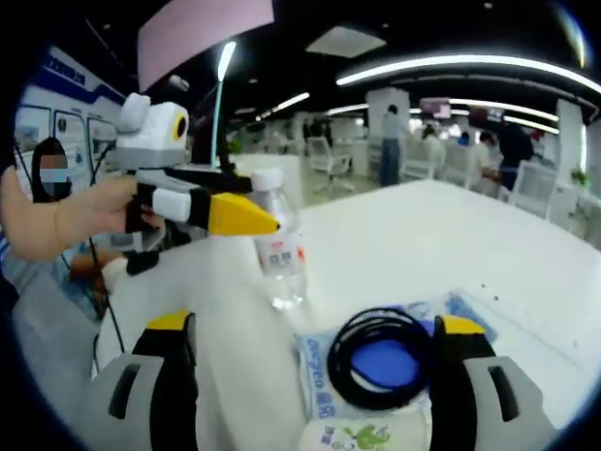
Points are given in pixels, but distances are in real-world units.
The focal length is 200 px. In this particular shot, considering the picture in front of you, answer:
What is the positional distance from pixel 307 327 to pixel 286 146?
18.525 feet

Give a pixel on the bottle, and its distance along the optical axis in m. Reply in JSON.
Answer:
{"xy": [279, 252], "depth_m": 0.214}

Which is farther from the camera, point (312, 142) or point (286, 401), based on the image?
point (312, 142)

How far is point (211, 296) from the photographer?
0.291 meters

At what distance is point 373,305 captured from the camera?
0.242 m

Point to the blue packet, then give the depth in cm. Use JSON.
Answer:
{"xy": [320, 378], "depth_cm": 15.0}

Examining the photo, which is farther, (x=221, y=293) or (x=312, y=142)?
(x=312, y=142)

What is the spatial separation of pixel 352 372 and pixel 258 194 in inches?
7.92

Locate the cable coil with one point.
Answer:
(380, 364)

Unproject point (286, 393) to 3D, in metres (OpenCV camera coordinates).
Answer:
(-0.016, 0.161, 0.149)

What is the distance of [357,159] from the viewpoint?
400.3 centimetres

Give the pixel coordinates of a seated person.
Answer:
(54, 173)

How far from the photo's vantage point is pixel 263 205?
208 mm

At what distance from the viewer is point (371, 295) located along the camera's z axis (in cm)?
26.0

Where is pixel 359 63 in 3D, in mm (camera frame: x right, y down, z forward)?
(1264, -3691, 3453)

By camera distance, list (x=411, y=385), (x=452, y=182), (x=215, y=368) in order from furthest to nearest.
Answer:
(x=452, y=182) > (x=215, y=368) > (x=411, y=385)

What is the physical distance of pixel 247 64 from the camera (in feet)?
10.186

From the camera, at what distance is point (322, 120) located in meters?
5.060

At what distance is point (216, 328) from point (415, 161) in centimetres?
287.2

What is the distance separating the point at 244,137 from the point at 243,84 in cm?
145.3

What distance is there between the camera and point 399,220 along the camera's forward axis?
0.458 metres
